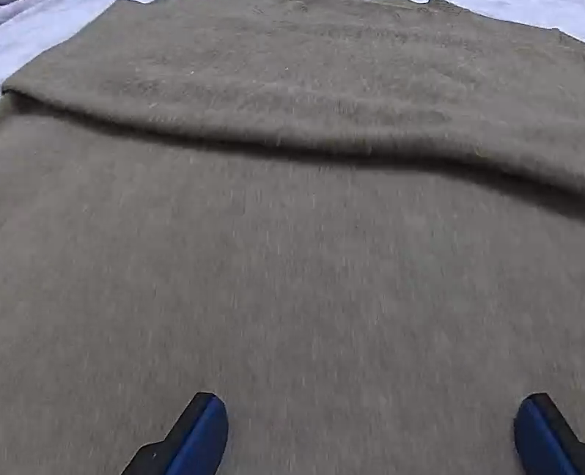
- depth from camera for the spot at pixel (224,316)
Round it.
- Looks like 5 inches.
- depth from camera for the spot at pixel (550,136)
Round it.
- Looks like 6 inches.
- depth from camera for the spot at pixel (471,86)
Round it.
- Looks like 8 inches.
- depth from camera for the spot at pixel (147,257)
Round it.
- Looks like 6 inches.
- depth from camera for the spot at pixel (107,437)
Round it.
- Looks like 4 inches.
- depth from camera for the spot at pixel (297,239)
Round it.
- Looks like 6 inches.
